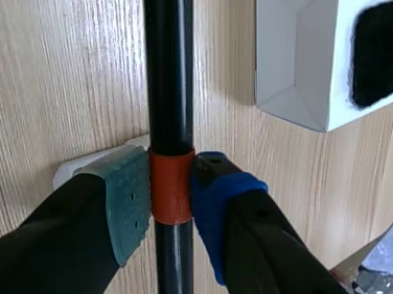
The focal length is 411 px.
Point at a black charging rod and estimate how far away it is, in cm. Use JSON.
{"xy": [168, 30], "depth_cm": 10.1}
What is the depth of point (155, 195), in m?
0.118
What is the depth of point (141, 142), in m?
0.294
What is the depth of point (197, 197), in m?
0.110
